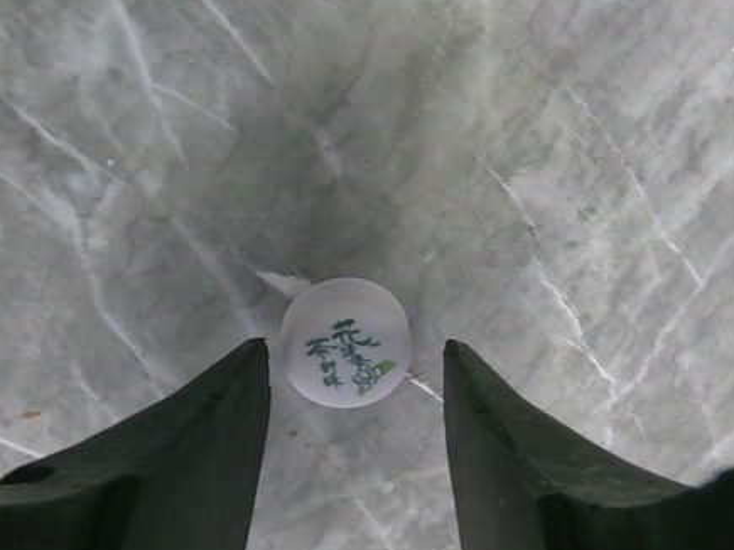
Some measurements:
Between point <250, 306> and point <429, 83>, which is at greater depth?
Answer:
Of the pair point <250, 306> and point <429, 83>, the one farther out is point <250, 306>.
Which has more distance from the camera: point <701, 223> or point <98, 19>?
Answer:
Out of point <98, 19> and point <701, 223>, the one further from the camera is point <701, 223>.
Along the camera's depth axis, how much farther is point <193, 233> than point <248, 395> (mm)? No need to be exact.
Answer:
The front-to-back separation from point <248, 395> back to point <193, 233> is 23mm.
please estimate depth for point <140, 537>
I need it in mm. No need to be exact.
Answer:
Seen from the camera, point <140, 537> lies at a depth of 72mm.
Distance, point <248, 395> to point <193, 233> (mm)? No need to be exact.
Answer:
The vector from point <248, 395> to point <193, 233> has a length of 42mm.
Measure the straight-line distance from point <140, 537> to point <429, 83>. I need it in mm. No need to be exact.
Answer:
Straight-line distance, point <140, 537> to point <429, 83>: 98mm.
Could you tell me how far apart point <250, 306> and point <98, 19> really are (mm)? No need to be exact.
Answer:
In the real scene, point <250, 306> and point <98, 19> are separated by 68mm, point to point.
